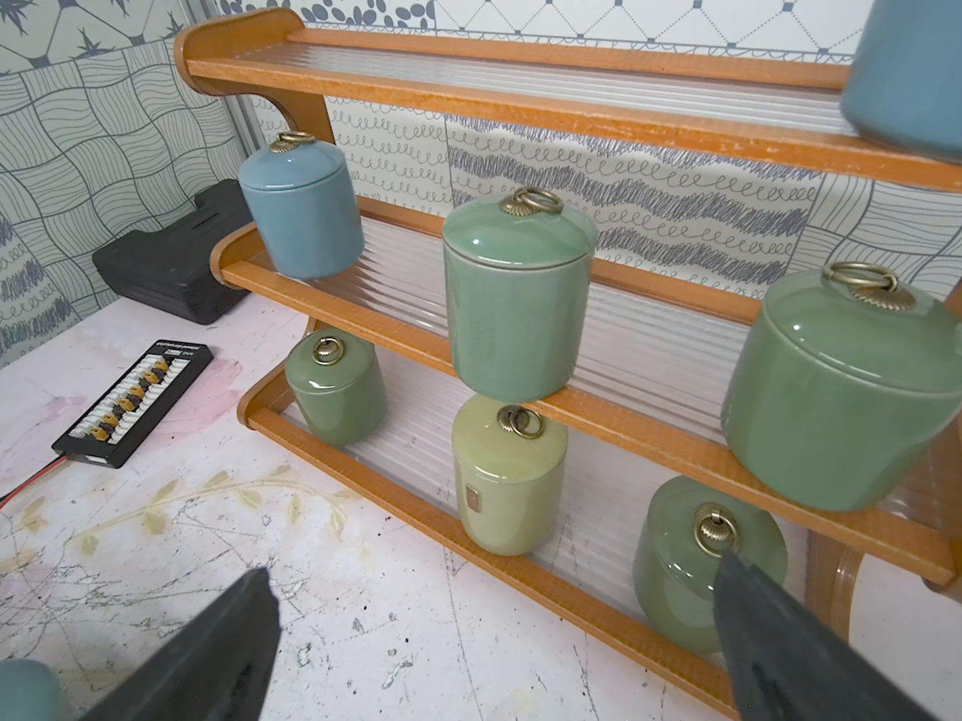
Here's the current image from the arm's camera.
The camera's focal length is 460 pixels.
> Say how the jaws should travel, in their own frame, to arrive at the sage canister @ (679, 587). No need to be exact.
10 centimeters to the right, 15 centimeters down, 11 centimeters forward
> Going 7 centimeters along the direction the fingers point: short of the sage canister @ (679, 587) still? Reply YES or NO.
YES
